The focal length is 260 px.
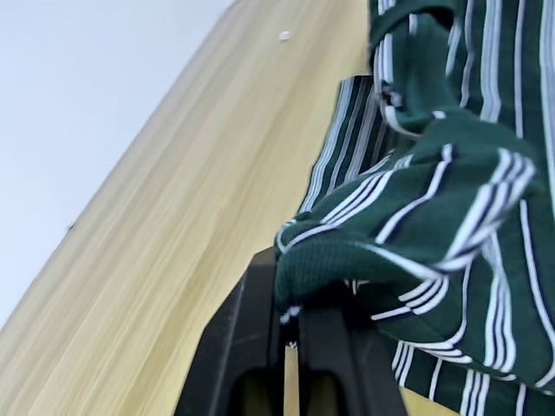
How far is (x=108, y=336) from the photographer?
0.333 meters

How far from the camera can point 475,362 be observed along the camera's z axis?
125 mm

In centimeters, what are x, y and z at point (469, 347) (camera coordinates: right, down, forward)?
(9.1, 5.9, 12.8)

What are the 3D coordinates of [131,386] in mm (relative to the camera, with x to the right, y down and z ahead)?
(-155, 165, 270)

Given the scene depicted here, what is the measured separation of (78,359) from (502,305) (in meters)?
0.456

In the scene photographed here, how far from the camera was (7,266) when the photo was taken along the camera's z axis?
52.4cm

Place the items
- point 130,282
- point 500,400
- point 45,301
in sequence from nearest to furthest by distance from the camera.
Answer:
point 500,400 < point 130,282 < point 45,301

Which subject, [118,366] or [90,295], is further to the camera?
[90,295]

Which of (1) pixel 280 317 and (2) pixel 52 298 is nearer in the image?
(1) pixel 280 317

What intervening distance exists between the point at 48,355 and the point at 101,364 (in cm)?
16.0

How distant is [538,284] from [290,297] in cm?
15.2

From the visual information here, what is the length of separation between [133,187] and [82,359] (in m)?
0.338

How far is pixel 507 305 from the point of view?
0.439 ft

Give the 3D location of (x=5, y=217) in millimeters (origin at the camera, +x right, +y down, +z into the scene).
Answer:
(-546, -16, 512)

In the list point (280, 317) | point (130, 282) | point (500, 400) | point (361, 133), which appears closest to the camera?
point (280, 317)

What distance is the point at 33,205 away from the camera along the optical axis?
0.544 m

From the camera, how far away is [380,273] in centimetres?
6.1

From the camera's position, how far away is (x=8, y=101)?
490 mm

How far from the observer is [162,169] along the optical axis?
0.518 m

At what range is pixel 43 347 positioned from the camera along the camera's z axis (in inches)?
16.19

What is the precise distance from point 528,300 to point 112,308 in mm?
431

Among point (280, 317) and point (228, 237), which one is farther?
point (228, 237)

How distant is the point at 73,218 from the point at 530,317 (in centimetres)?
76.3
